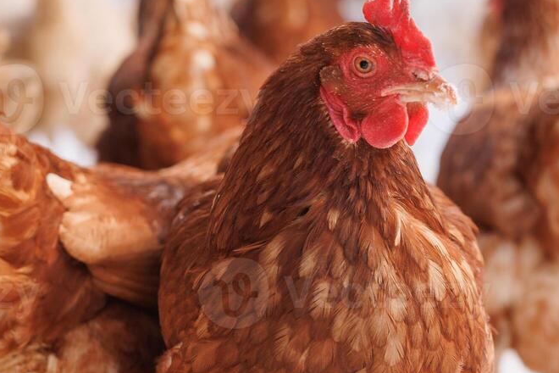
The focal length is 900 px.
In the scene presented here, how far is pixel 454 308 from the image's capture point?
4.83ft

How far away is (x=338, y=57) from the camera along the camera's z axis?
1387mm

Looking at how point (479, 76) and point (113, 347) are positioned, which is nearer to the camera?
point (113, 347)

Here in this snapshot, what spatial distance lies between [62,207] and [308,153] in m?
0.56

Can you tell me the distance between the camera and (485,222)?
2315 mm

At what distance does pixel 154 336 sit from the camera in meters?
1.93

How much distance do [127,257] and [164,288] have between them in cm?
16

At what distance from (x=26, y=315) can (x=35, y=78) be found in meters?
2.22

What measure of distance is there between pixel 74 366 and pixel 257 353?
54 centimetres

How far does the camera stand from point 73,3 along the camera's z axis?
14.2 ft

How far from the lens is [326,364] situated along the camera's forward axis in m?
1.40

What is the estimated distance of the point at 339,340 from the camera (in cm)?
140

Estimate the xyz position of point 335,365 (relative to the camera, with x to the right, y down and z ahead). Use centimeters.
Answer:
(9, 27, 140)

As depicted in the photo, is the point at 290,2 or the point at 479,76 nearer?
the point at 290,2

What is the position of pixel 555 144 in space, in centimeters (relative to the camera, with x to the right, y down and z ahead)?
(65, -10, 212)

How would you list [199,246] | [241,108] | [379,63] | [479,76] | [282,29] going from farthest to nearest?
[479,76], [282,29], [241,108], [199,246], [379,63]

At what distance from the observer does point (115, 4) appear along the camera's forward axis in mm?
4973

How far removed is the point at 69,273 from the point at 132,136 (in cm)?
111

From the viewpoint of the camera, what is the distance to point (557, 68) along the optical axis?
114 inches

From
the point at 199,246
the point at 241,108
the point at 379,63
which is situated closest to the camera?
the point at 379,63

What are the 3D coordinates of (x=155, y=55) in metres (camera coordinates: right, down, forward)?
(-0.38, -0.40, 2.74)

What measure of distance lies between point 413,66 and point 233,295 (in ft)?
1.54

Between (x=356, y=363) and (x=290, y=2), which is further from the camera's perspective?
(x=290, y=2)
